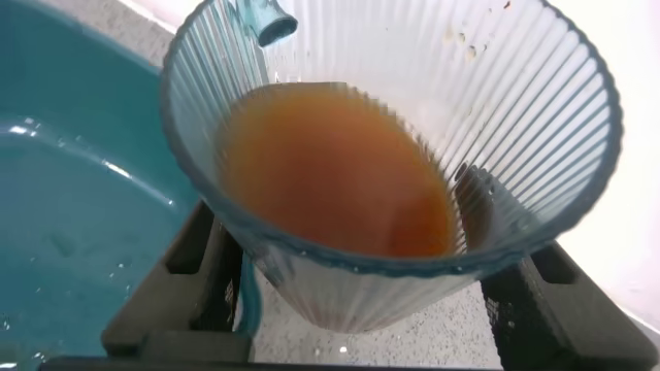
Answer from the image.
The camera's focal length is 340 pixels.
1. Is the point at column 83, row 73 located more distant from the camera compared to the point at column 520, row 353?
yes
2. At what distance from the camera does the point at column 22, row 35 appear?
174 mm
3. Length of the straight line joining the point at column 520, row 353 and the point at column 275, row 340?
194 mm
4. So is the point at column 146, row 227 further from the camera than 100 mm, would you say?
yes
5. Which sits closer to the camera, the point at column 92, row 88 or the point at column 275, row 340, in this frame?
the point at column 92, row 88
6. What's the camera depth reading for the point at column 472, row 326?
340 mm
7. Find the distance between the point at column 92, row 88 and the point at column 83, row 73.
9 mm
